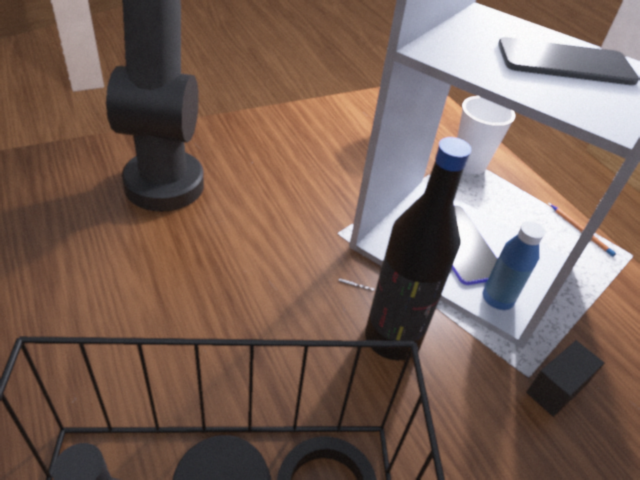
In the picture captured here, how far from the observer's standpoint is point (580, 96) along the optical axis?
1.913 ft

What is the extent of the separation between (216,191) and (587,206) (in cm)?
194.6

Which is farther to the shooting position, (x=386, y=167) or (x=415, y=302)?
(x=386, y=167)

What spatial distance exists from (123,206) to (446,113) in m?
0.665

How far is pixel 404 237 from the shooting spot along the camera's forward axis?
1.903ft

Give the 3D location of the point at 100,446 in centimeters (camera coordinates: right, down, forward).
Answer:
(-23.3, 21.9, 59.1)

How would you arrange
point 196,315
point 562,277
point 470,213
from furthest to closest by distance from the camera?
1. point 470,213
2. point 196,315
3. point 562,277

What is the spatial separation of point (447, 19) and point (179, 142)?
0.407 m

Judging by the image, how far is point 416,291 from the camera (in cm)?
61.0

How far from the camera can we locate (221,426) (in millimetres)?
621

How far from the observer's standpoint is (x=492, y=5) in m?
3.861

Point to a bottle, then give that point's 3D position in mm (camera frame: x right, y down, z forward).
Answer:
(514, 267), at (247, 35, 709)

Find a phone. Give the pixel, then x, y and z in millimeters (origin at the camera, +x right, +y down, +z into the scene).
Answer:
[567,61], at (275, -199, 621)

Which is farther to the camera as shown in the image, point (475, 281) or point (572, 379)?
point (475, 281)

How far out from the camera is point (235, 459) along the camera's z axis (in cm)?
46.1

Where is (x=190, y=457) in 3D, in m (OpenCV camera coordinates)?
(-0.106, 0.179, 0.459)

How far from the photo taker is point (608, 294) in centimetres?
82.5

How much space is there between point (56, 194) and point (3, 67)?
2.250m

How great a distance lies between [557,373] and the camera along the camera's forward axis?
65.4 cm
